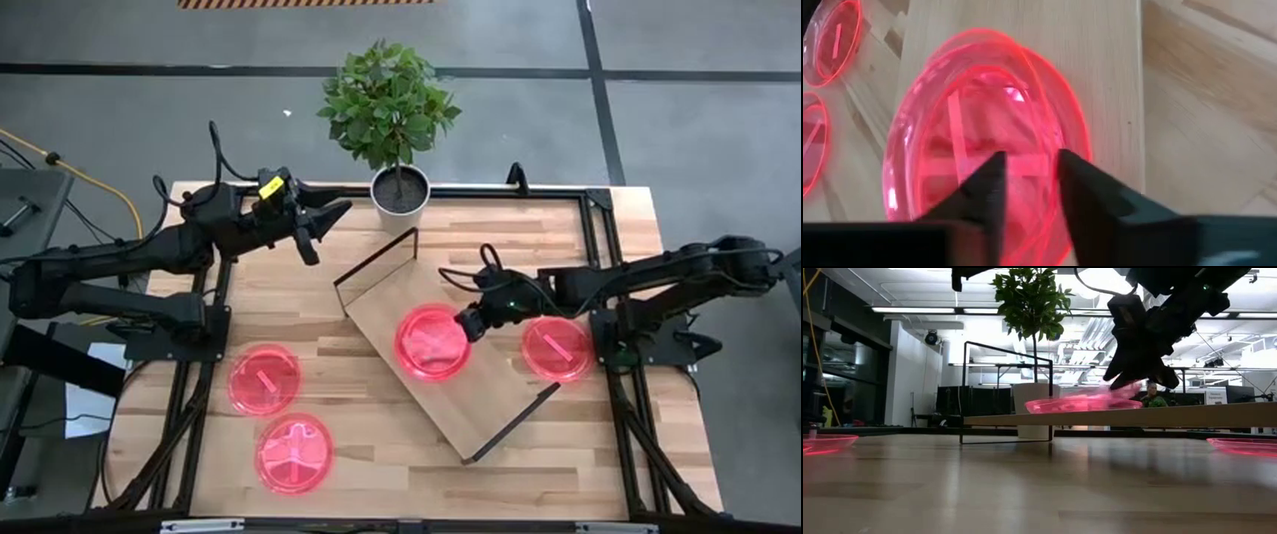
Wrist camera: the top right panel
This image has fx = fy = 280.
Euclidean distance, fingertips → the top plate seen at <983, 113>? Approximately 79 millimetres.
